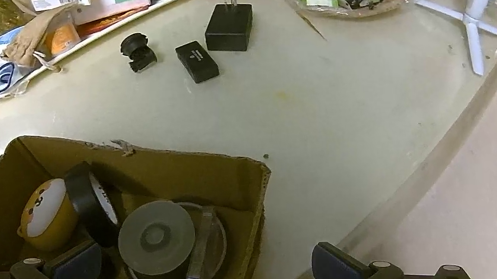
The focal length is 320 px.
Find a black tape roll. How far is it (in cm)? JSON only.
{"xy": [90, 202], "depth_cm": 22.3}
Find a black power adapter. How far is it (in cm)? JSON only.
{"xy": [227, 32], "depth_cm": 38.8}
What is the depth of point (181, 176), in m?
0.25
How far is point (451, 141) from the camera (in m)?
0.29
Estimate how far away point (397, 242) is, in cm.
26.5
